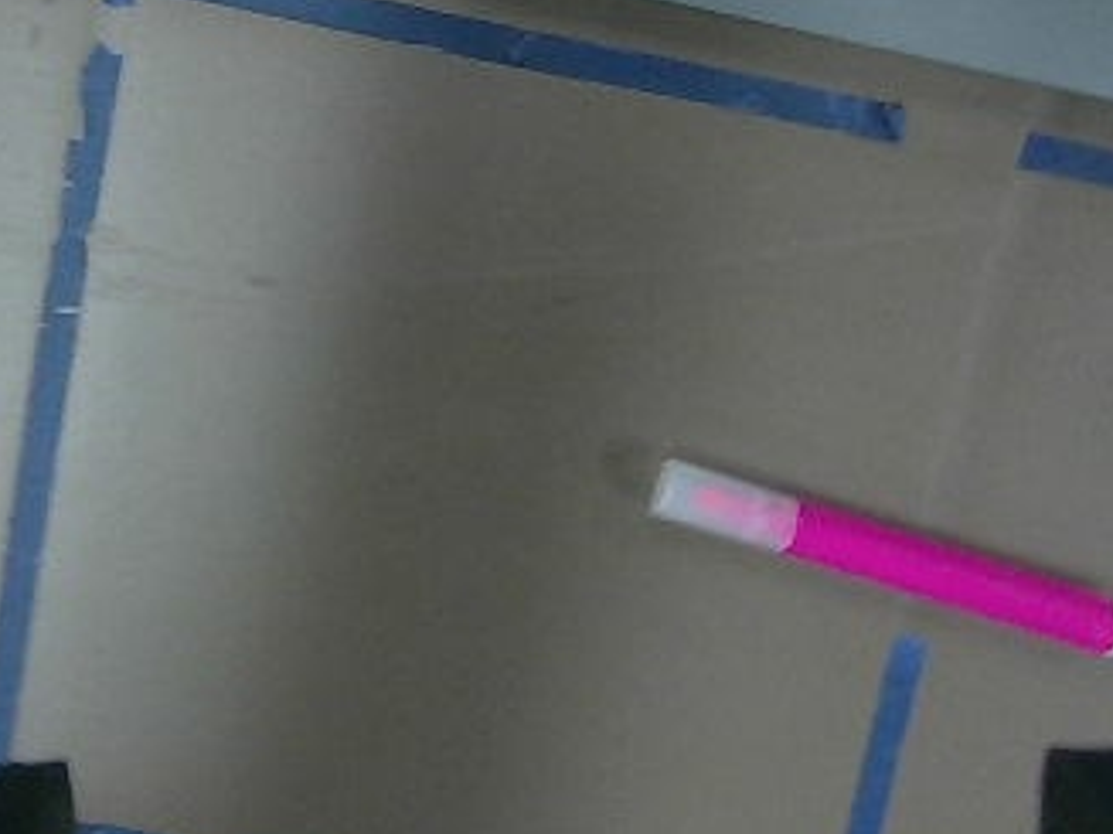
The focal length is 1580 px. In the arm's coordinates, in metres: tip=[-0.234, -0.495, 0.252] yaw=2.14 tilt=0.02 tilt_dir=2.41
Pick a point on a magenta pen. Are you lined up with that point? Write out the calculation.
Magenta pen: at (736, 508)
Spot straight below the gripper: (458, 337)
Offset right in the picture ≈ 0.073 m
Offset up in the picture ≈ -0.048 m
Picture right, in the arm's axes = (cos(yaw), sin(yaw)) = (cos(2.14), sin(2.14)) = (-0.539, 0.842)
Picture up, in the arm's axes = (-sin(yaw), cos(yaw)) = (-0.842, -0.539)
Move = offset right * picture right + offset up * picture up = 0.073 * (-0.539, 0.842) + (-0.048) * (-0.842, -0.539) = (0.001, 0.087) m
New position = tip + move = (-0.234, -0.495) + (0.001, 0.087) = (-0.233, -0.408) m
Distance to move = sqrt(0.001^2 + 0.087^2) = 0.087 m
Lined up (within 0.02 m)? 0.087 >= 0.02, so no
